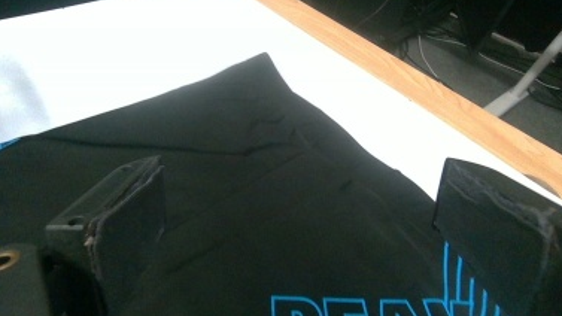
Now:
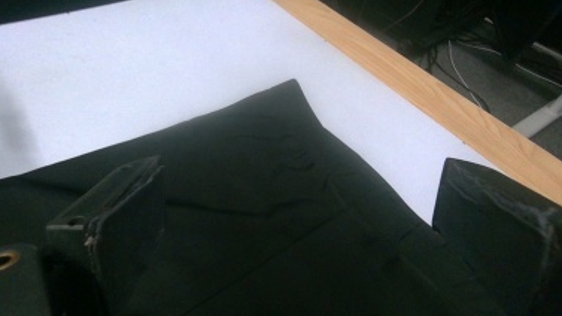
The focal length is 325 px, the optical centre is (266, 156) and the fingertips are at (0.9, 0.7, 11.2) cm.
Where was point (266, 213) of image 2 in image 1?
[244, 153]
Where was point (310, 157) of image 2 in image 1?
[281, 113]
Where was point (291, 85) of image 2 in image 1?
[263, 58]
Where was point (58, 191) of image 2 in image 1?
[72, 143]
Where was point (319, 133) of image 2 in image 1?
[289, 95]
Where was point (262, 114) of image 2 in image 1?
[239, 81]
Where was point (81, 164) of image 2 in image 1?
[91, 124]
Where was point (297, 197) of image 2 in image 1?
[270, 141]
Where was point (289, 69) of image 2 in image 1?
[262, 47]
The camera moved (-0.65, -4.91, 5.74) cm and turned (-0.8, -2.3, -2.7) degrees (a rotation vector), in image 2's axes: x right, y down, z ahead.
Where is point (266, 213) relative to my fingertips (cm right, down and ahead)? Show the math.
Match in image 1: (244, 153)
Lens distortion: small
Without the rotation = (244, 153) rotated by (0.8, 2.3, 2.7) degrees = (257, 148)
Parallax in y = 148 - 213 = -65 px
Pixels from centre = 148 - 156 = -8 px
Depth = (focal length · move down - pixels from centre · move ahead) / parallax = (325 · (-4.91) - (-8) · 5.74) / (-65) = (-1595.75 - (-45.92)) / (-65) = -1549.83 / (-65) = 23.8 cm
Right of the camera = (x - centre x) · depth / focal length = (266 - 266) · 23.8 / 325 = 0.0 cm
Down from the camera = (y - centre y) · depth / focal length = (213 - 156) · 23.8 / 325 = 4.2 cm
Offset = (right, down, depth) - fingertips = (0.0, 4.2, 23.8) - (0.9, 0.7, 11.2) = (-0.9, 3.5, 12.6) cm
Between the fingers? no
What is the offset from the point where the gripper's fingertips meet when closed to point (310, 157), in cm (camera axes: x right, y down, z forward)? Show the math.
Match in image 1: (281, 113)
Lens distortion: small
Without the rotation = (281, 113) rotated by (0.8, 2.3, 2.7) degrees = (296, 109)
Parallax in y = 109 - 157 = -48 px
Pixels from centre = 109 - 156 = -47 px
Depth = (focal length · move down - pixels from centre · move ahead) / parallax = (325 · (-4.91) - (-47) · 5.74) / (-48) = (-1595.75 - (-269.78)) / (-48) = -1325.97 / (-48) = 27.6 cm
Right of the camera = (x - centre x) · depth / focal length = (310 - 266) · 27.6 / 325 = 3.7 cm
Down from the camera = (y - centre y) · depth / focal length = (157 - 156) · 27.6 / 325 = 0.1 cm
Offset = (right, down, depth) - fingertips = (3.7, 0.1, 27.6) - (0.9, 0.7, 11.2) = (2.8, -0.6, 16.4) cm
Between the fingers? no
